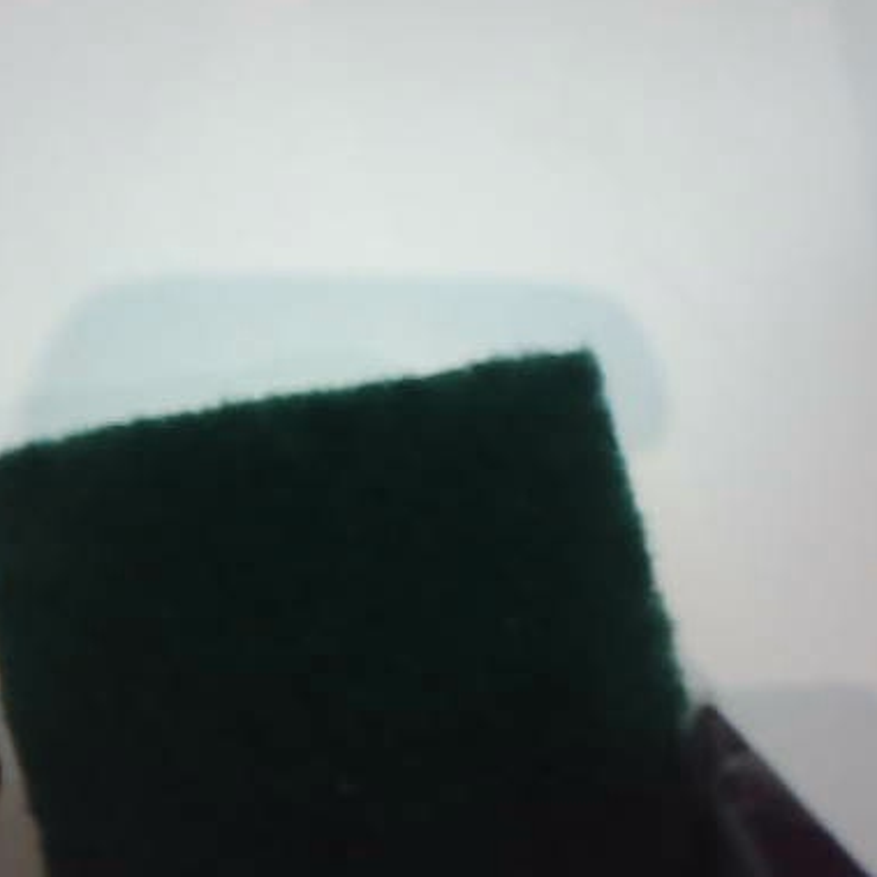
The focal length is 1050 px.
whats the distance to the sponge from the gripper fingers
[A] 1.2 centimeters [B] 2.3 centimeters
A
